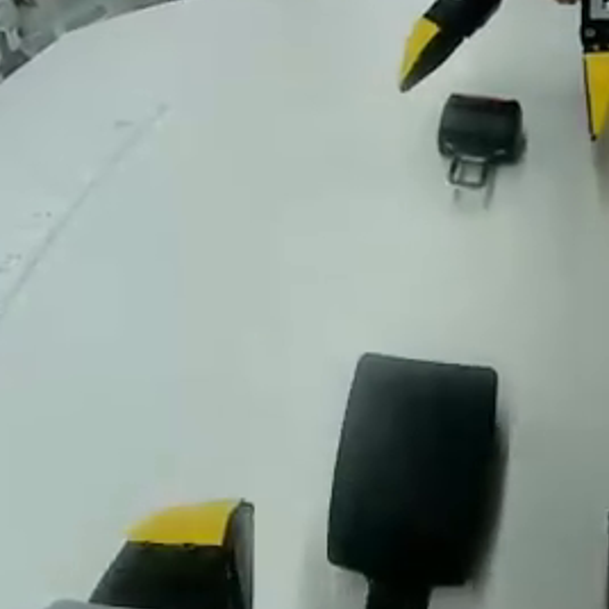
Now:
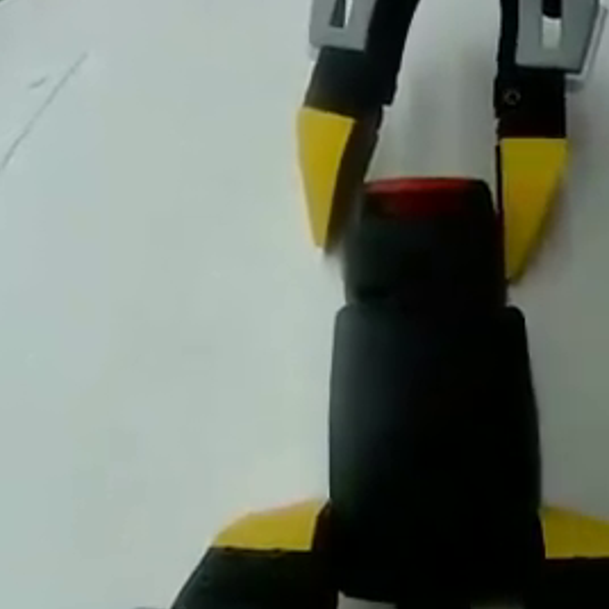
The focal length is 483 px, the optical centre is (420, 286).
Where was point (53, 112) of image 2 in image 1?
[134, 156]
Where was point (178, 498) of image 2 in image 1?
[213, 491]
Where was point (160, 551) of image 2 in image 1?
hidden
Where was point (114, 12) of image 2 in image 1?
[194, 66]
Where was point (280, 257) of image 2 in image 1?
[320, 314]
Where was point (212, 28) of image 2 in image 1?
[282, 98]
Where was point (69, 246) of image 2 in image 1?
[144, 279]
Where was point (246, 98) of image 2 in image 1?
[306, 171]
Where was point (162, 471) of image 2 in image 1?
[203, 469]
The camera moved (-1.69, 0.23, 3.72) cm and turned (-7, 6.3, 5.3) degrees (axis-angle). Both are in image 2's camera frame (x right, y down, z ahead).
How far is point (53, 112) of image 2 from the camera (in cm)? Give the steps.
Match in image 1: (134, 156)
Lens distortion: too large to triangulate
Depth ≈ 23.7 cm
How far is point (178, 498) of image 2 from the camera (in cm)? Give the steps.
Match in image 1: (213, 491)
Lens distortion: too large to triangulate
Depth ≈ 12.2 cm
